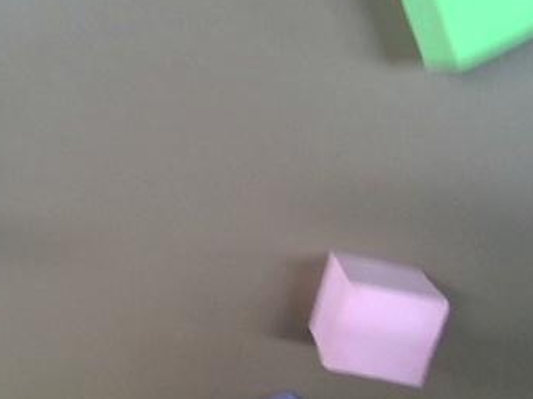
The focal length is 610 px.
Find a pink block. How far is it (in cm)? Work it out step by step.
Location: (379, 314)
Edge pixels: (314, 307), (439, 333)
Span in the image = √((439 − 314)² + (333 − 307)²) = 128 px
True span ≈ 8.4 cm
Depth = focal length × true span / span in the image = 610 × 8.4 / 128 = 40.0 cm
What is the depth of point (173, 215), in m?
0.42
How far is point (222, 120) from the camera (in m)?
0.40
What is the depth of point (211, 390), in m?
0.46
